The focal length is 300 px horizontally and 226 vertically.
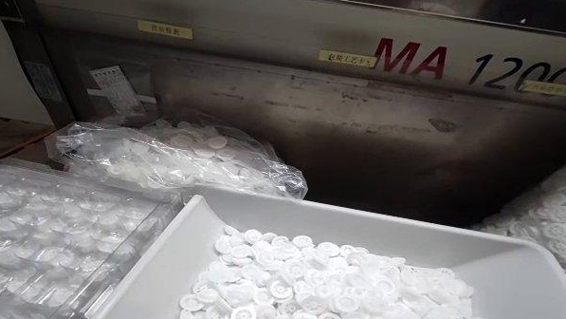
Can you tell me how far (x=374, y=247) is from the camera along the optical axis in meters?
0.419

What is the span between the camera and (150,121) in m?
0.532

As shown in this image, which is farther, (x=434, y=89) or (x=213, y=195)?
(x=434, y=89)

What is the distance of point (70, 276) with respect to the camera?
0.908 feet

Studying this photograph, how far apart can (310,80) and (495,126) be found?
11.68 inches

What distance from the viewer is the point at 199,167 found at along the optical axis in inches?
16.08

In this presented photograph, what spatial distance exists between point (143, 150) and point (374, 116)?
0.347 meters

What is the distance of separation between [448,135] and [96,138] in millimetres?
517

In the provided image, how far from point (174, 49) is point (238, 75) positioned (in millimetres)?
96

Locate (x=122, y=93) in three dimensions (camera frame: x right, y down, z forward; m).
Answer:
(-0.256, -0.131, 0.522)

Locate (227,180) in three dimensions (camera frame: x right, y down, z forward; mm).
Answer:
(-75, 40, 410)

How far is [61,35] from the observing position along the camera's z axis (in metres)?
0.490

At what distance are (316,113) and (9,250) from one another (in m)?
0.466

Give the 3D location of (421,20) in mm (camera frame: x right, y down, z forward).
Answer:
(173, -220, 464)

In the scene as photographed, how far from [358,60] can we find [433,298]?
424 millimetres

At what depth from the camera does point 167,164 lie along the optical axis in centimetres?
43.4

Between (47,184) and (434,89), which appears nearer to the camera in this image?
(47,184)

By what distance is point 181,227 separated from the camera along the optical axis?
0.364m

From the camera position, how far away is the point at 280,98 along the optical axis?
51.1 cm

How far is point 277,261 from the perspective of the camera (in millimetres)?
380
